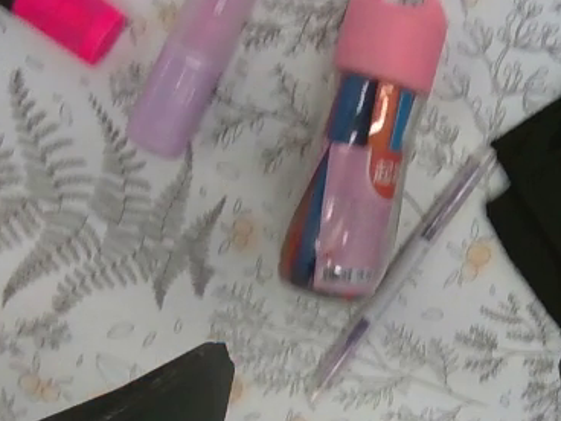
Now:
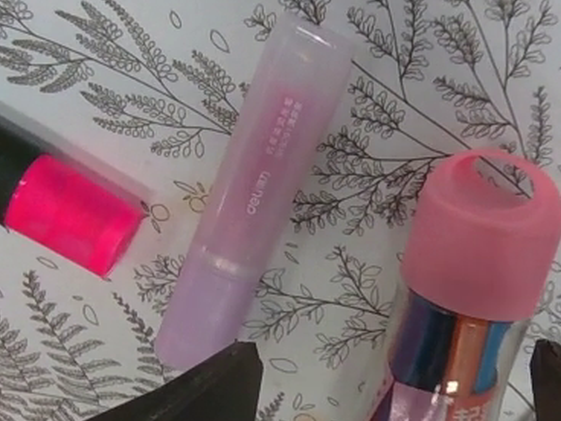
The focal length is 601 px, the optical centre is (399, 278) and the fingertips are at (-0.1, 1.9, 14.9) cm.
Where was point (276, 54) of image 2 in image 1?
out of view
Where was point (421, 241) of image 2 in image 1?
[353, 25]
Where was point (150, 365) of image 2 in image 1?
[113, 164]
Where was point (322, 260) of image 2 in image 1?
[265, 75]
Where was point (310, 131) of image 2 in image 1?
out of view
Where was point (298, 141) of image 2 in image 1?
out of view
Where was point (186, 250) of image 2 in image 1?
[157, 57]
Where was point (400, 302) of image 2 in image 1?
[329, 97]
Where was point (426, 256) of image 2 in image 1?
[357, 34]
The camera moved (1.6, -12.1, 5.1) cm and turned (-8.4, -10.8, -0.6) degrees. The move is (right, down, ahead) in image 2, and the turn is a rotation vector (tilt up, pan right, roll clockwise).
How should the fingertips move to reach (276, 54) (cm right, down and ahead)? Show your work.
Match in image 1: out of view, so can't triangulate
Depth by eye ≈ 16.5 cm
Right of the camera = (x − centre x) × depth ÷ focal length = (276 − 399) × 16.5 ÷ 601 = -3.4 cm
Down from the camera = (y − centre y) × depth ÷ focal length = (54 − 278) × 16.5 ÷ 601 = -6.1 cm
From the fingertips = (right, down, depth) − fingertips = (-3.4, -6.1, 16.5) − (-0.1, 1.9, 14.9) = (-3.3, -8.0, 1.6) cm
Is that point where the fingertips would close? no
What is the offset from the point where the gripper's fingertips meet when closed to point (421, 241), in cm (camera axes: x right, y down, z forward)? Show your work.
Match in image 1: (353, 25)
Lens distortion: small
Without the rotation = (353, 25) rotated by (8.4, 10.8, 0.6) degrees = (471, -88)
Shift in y = -88 − 241 = -329 px
Pixels from centre = -88 − 278 = -366 px
Depth = (focal length × move down − pixels from centre × move ahead) ÷ shift = (601 × (-12.1) − (-366) × 5.1) ÷ (-329) = (-7272.1 − (-1866.6)) ÷ (-329) = -5405.5 ÷ (-329) = 16.4 cm
Right of the camera = (x − centre x) × depth ÷ focal length = (421 − 399) × 16.4 ÷ 601 = 0.6 cm
Down from the camera = (y − centre y) × depth ÷ focal length = (241 − 278) × 16.4 ÷ 601 = -1.0 cm
From the fingertips = (right, down, depth) − fingertips = (0.6, -1.0, 16.4) − (-0.1, 1.9, 14.9) = (0.7, -2.9, 1.5) cm
Is that point where the fingertips would close? no
